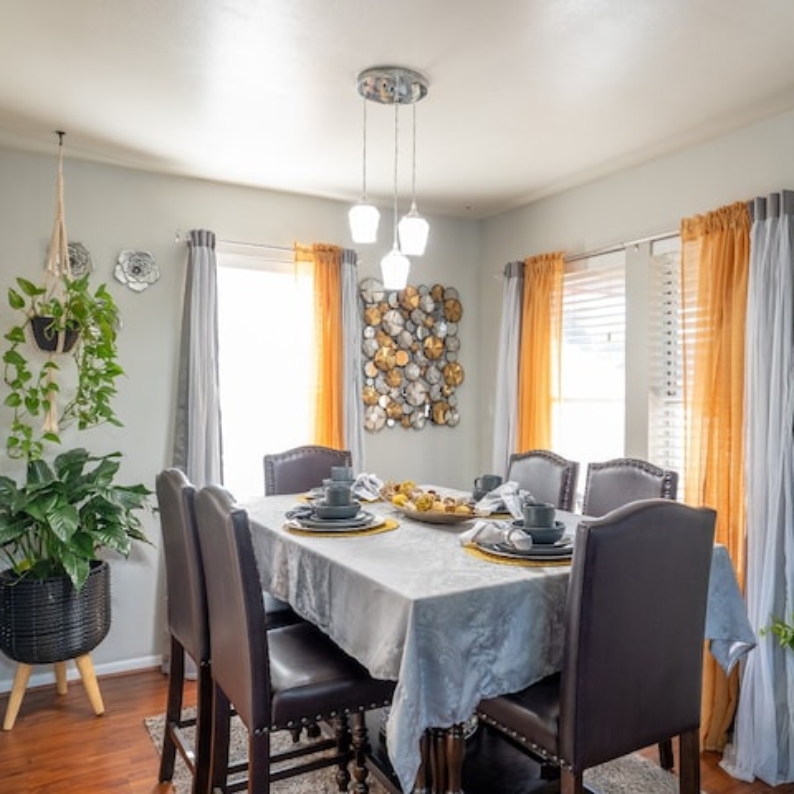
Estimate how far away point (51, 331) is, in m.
3.32
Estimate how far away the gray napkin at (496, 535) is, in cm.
226.2
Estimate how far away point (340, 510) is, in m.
2.56
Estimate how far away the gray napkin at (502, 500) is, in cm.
277.3
